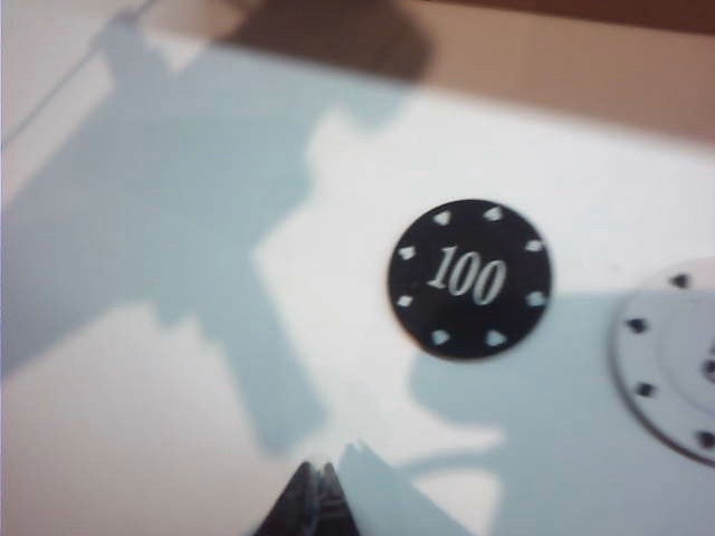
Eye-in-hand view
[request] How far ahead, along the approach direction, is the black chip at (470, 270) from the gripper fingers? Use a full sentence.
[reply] The along-axis distance from the fingertips to the black chip at (470, 270) works out to 4.1 centimetres.
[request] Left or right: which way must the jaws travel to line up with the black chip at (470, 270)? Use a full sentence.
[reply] Relative to the gripper, the black chip at (470, 270) is on the right.
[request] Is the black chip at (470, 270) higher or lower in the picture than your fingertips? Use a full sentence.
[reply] The black chip at (470, 270) is higher in the picture.
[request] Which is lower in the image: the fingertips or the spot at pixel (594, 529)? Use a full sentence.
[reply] In the image, the spot at pixel (594, 529) appears lower than the fingertips.
